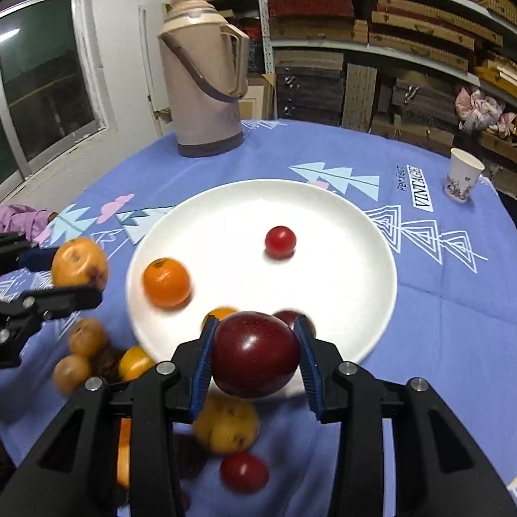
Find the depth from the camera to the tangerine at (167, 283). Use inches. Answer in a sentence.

The camera sees the tangerine at (167, 283) at a depth of 7.8 inches.

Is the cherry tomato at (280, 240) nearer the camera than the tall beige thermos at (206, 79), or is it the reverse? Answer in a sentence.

Looking at the cherry tomato at (280, 240) and the tall beige thermos at (206, 79), what sits nearer the lens is the cherry tomato.

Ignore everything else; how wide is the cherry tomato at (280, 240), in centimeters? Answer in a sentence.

From the image, the width of the cherry tomato at (280, 240) is estimated at 3.2 centimeters.

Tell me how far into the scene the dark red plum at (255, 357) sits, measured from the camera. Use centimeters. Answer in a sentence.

The distance between the lens and the dark red plum at (255, 357) is 8.8 centimeters.

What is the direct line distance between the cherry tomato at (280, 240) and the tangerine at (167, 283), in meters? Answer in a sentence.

The segment joining the cherry tomato at (280, 240) and the tangerine at (167, 283) has a length of 0.114 meters.

